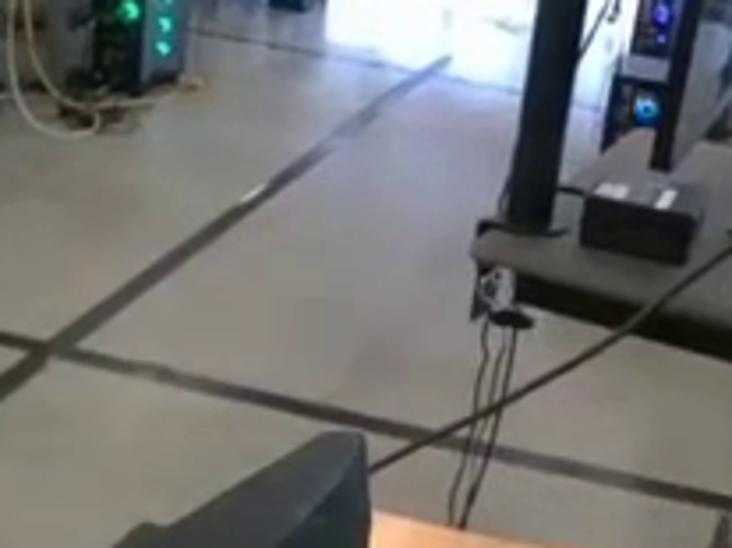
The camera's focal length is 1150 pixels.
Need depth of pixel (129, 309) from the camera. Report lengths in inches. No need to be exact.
Approximately 122 inches.
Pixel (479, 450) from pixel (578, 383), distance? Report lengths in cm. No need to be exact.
Approximately 49 centimeters.
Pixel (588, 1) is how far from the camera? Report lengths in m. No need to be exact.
Approximately 1.06 meters.
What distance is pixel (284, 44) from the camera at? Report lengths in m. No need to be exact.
Approximately 5.60 meters.
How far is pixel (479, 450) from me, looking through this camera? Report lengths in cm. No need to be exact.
Approximately 258 centimeters.
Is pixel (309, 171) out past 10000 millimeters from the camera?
No.
